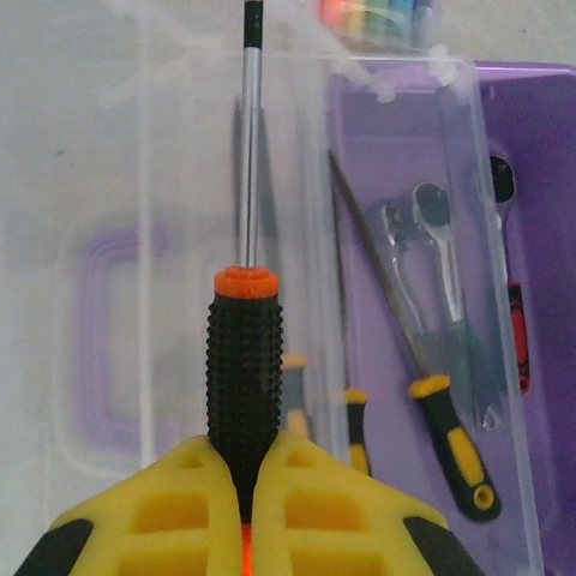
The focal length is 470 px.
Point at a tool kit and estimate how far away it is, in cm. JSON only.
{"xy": [299, 330], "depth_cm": 19.8}
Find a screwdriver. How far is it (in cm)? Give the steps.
Position in the image: (461, 462)
Edge pixels: (334, 155), (485, 521)
Apparent size = √((485 - 334)² + (521 - 155)²) = 396 px
Real size ≈ 16.8 cm
Depth = focal length × real size / apparent size = 470 × 16.8 / 396 = 19.9 cm
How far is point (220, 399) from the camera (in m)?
0.085
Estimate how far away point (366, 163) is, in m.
0.296
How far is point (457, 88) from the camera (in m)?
0.238
